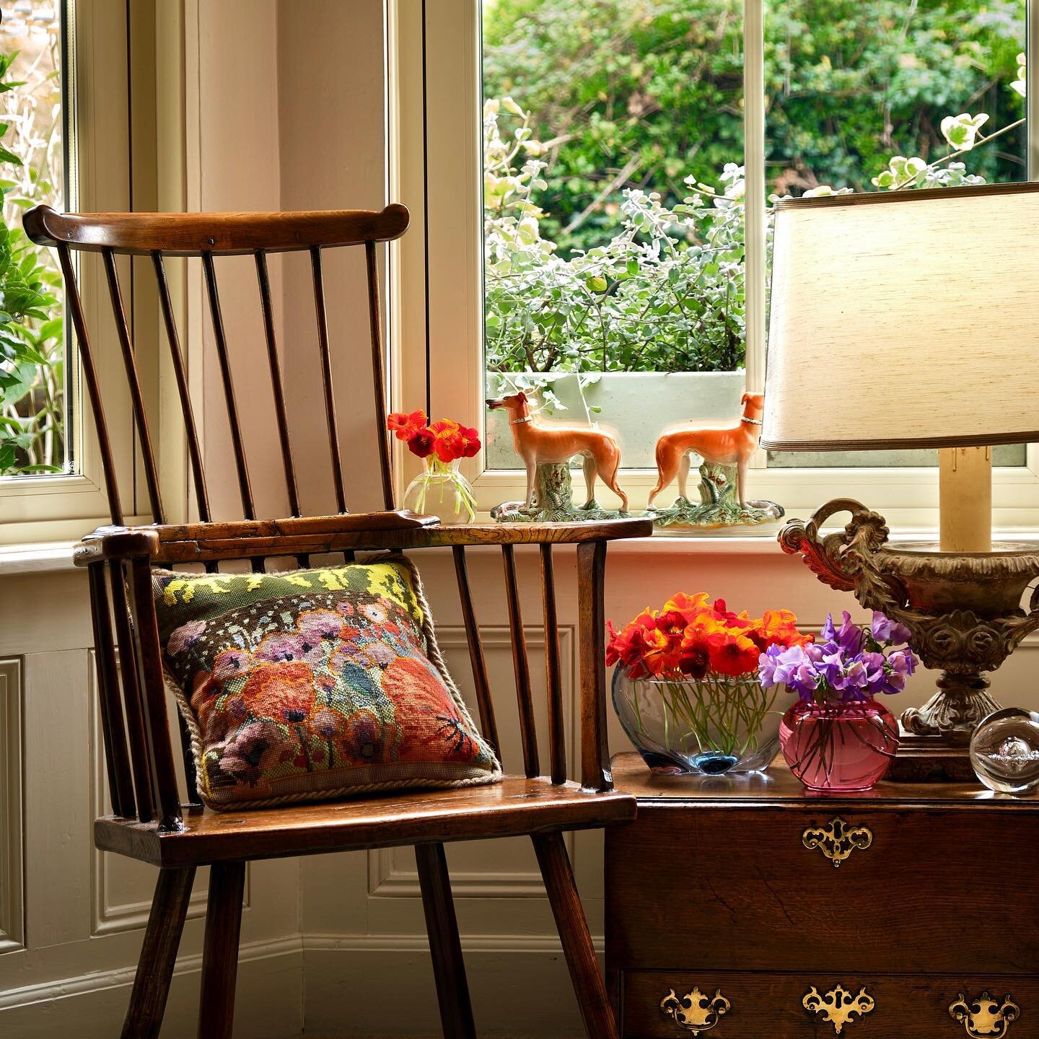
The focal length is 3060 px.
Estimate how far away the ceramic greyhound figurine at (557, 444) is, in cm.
388.9
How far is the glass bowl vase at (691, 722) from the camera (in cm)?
359.0
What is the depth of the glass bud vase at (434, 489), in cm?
397.3
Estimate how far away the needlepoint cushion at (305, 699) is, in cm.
340.2
